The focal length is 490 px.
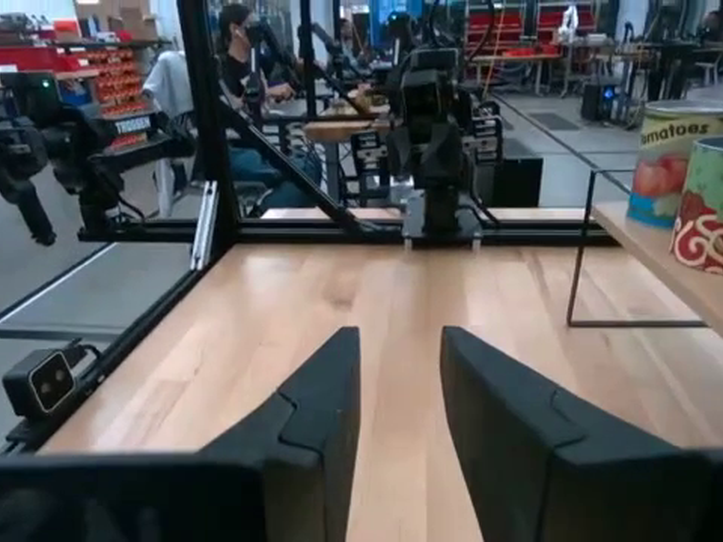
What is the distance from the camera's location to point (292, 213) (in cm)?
97.5

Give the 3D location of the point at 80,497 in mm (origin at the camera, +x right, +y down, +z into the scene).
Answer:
(-20, 16, 34)

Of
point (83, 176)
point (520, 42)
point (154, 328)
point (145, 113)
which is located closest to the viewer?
point (154, 328)

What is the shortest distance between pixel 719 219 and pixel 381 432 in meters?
0.296

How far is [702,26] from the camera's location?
468.3 centimetres

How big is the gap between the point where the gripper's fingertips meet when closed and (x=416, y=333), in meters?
0.450

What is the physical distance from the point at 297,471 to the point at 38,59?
5235mm

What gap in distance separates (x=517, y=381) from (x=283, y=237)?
2.517ft

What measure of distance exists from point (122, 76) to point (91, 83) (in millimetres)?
389

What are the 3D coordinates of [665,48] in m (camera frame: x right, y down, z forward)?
(3.058, -2.238, 4.851)

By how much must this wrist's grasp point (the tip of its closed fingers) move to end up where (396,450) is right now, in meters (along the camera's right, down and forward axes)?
(0.019, 0.128, 0.286)

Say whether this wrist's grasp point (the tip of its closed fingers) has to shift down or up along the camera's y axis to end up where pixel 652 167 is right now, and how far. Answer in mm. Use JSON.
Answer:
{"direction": "up", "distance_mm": 104}

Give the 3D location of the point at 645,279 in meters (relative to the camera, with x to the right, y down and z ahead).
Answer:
(0.379, 0.011, 0.648)

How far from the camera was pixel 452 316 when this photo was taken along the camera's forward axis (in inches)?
22.87

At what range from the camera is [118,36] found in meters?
4.764

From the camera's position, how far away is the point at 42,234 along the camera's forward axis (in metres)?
0.748

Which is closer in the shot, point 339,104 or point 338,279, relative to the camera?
point 338,279

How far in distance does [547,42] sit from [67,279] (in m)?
5.158

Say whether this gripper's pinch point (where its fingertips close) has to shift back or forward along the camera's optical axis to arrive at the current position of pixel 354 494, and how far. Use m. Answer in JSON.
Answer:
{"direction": "forward", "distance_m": 0.249}

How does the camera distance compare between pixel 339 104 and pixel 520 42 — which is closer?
pixel 339 104

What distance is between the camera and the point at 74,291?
265.5cm

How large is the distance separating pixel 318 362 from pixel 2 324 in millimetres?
2876

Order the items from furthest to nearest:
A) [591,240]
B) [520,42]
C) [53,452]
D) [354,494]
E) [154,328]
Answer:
[520,42], [591,240], [154,328], [53,452], [354,494]

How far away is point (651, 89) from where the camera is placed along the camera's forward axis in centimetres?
502.3

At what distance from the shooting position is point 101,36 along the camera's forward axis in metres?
4.623

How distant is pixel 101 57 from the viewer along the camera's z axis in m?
4.516

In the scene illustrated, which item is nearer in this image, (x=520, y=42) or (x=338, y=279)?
(x=338, y=279)
